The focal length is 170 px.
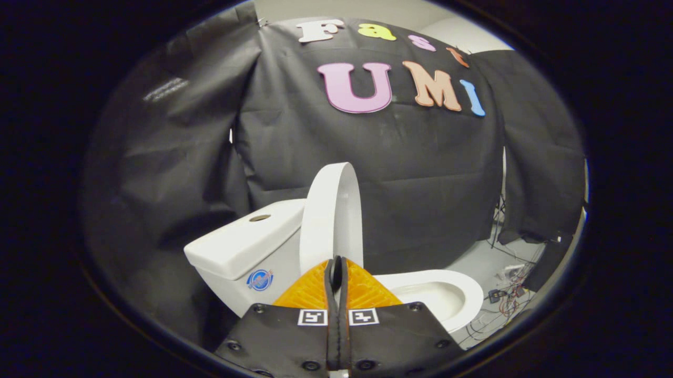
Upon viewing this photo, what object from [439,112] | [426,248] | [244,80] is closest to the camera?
[244,80]

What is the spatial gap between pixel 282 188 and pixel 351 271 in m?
0.58

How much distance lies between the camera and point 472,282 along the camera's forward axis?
0.33 m

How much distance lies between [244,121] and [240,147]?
0.13 m

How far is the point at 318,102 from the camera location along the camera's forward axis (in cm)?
59.0

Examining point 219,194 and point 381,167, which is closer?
point 219,194

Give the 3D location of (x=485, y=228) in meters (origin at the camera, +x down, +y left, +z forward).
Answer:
(0.280, -1.070, 0.923)

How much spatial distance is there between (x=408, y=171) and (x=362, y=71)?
0.55 metres

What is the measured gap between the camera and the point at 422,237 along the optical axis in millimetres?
762

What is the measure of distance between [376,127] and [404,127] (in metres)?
0.12

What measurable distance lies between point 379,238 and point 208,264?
2.241 ft

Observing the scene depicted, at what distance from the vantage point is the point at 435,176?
0.70 metres

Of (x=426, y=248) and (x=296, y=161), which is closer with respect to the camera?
(x=296, y=161)

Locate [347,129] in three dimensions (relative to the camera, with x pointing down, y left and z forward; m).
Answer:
(-0.293, -0.025, 0.624)

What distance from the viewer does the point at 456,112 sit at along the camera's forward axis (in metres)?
0.64

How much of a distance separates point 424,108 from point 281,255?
32.46 inches

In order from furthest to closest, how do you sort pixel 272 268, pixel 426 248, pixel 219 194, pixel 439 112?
1. pixel 426 248
2. pixel 439 112
3. pixel 219 194
4. pixel 272 268

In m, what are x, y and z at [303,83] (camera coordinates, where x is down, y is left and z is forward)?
(-0.539, 0.156, 0.563)

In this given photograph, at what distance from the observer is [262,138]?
58.5 cm

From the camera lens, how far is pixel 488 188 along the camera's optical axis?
2.517ft

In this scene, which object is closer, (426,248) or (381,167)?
(381,167)

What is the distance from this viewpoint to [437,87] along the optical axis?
58.1 cm

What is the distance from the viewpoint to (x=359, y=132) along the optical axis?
62.9 cm
